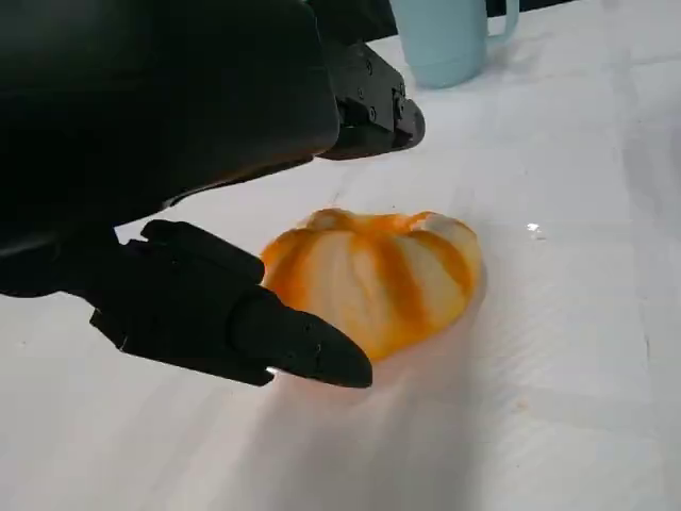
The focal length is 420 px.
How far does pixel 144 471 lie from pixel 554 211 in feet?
0.759

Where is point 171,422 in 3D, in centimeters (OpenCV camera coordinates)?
(-8.2, 7.8, 19.7)

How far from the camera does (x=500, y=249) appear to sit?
20.8 cm

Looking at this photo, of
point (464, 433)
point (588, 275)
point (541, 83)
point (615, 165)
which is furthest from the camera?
point (541, 83)

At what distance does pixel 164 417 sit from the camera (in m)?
0.200

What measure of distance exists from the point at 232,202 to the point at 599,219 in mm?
263

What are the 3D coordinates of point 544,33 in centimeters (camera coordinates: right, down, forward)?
(18.9, -21.4, 39.6)

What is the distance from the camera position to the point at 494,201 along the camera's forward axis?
0.237 m

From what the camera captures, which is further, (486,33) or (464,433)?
(486,33)

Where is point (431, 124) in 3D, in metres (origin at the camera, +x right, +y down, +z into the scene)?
(0.068, -0.107, 0.336)

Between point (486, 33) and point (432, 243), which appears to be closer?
point (432, 243)

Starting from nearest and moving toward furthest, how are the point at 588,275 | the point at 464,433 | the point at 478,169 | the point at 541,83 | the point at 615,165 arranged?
the point at 464,433 < the point at 588,275 < the point at 615,165 < the point at 478,169 < the point at 541,83

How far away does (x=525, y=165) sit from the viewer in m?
0.252

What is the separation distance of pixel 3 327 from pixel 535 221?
0.386 metres

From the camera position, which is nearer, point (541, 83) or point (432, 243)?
point (432, 243)

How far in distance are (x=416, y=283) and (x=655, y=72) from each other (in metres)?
0.251

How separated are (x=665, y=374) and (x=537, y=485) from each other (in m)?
0.059

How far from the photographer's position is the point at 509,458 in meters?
0.137

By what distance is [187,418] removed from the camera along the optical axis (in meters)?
0.195

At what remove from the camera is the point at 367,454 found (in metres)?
0.155

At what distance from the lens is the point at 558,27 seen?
398 mm

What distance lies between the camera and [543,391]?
0.150 m

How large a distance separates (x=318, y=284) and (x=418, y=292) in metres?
0.041
